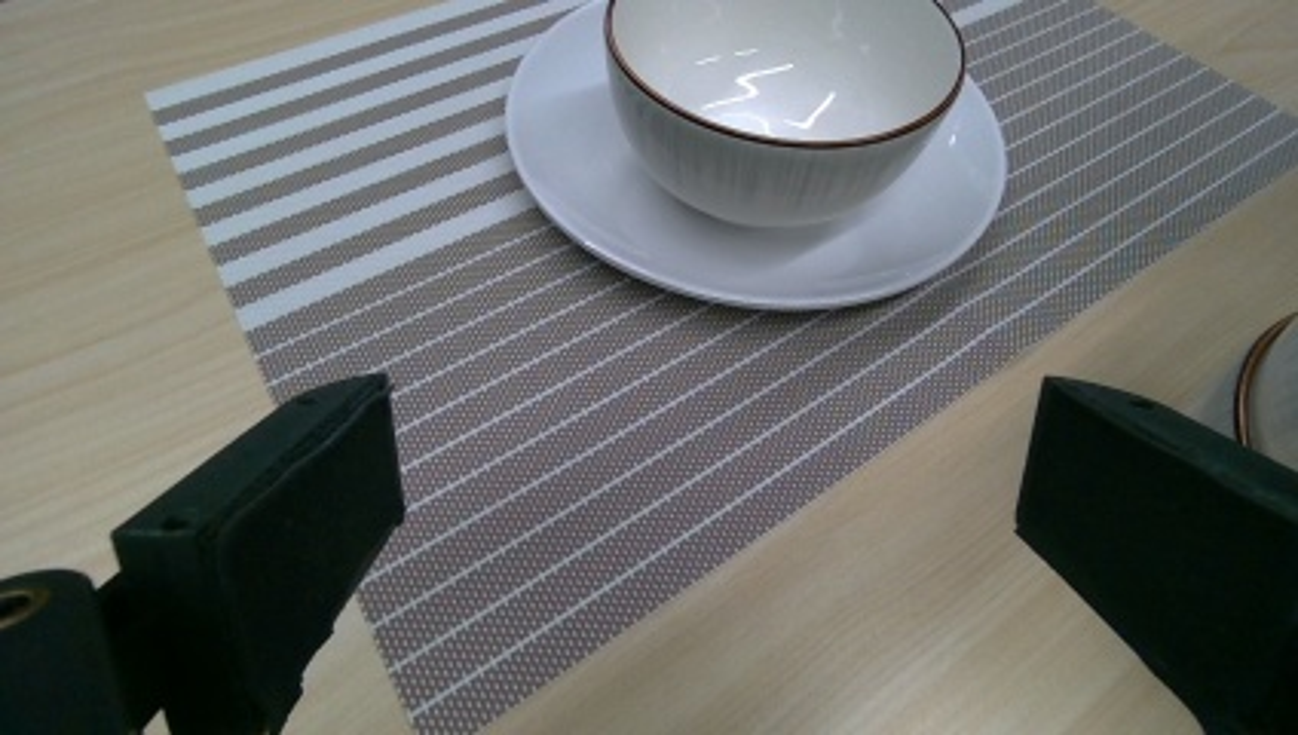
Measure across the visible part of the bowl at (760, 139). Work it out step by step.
Physical span ~ 9.8 cm
Edge pixels: (619, 113), (944, 113)
Apparent span = 944 - 619 = 325 px
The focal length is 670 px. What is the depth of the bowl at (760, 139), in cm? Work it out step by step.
Depth = focal length * physical span / apparent span = 670 * 9.8 / 325 = 20.2 cm
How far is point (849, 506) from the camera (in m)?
0.20
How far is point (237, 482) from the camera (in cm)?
6.5
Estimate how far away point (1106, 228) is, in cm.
27.1
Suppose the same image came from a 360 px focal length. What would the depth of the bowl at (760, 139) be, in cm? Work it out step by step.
Depth = focal length * physical span / apparent span = 360 * 9.8 / 325 = 10.9 cm
